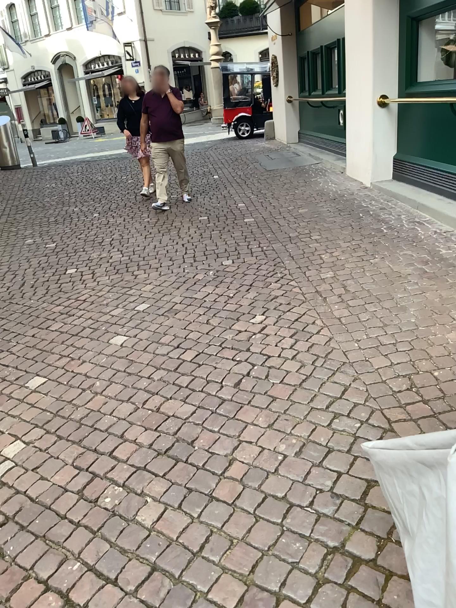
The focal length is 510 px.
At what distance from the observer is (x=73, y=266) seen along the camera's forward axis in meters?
4.98

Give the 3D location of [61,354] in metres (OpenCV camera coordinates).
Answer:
(-1.08, 0.37, 3.30)

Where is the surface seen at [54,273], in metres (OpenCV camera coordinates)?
(-1.66, -0.23, 4.88)

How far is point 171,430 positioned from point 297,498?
0.74 m

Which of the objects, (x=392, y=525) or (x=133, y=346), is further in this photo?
(x=133, y=346)

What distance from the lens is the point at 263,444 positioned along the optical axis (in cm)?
218

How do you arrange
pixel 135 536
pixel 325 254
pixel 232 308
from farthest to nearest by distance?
pixel 325 254, pixel 232 308, pixel 135 536

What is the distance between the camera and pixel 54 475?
220 centimetres

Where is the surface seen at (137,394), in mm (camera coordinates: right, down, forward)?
(-477, 519, 2705)

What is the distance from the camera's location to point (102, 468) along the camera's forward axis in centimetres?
219

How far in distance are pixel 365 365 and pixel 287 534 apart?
1.12 m

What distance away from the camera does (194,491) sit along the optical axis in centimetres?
199

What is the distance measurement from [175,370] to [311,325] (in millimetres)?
883

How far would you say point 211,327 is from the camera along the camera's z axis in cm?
328

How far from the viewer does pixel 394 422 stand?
217 cm

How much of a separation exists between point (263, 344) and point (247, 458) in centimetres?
96

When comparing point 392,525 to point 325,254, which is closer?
point 392,525

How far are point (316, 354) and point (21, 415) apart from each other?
163cm

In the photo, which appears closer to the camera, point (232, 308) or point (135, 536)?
point (135, 536)

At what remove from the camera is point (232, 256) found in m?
4.55

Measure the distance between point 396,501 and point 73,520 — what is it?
1.37 meters

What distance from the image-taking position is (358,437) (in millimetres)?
2129

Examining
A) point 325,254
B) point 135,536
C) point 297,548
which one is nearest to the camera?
point 297,548
